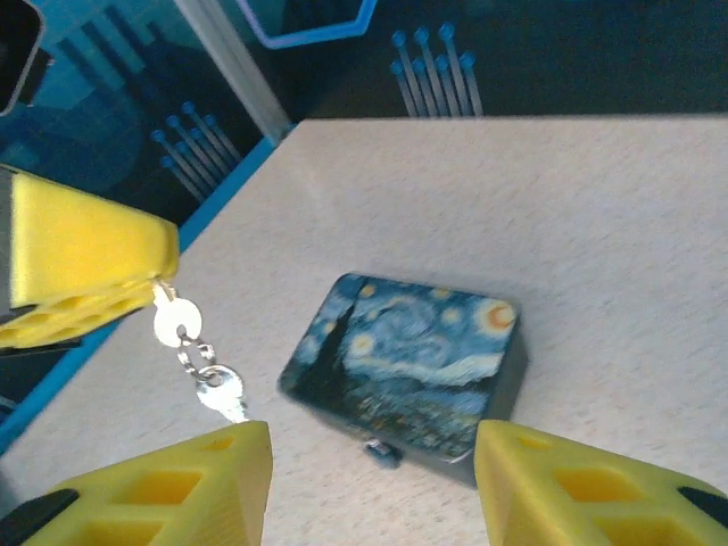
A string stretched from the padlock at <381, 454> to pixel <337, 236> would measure 0.31 m.
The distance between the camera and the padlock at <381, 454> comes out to 0.35 m.
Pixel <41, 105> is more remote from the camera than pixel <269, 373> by 0.12 m.
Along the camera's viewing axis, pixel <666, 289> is 0.37 m out.
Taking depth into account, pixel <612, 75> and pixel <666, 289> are 0.26 m apart.
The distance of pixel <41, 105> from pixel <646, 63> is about 0.75 m.
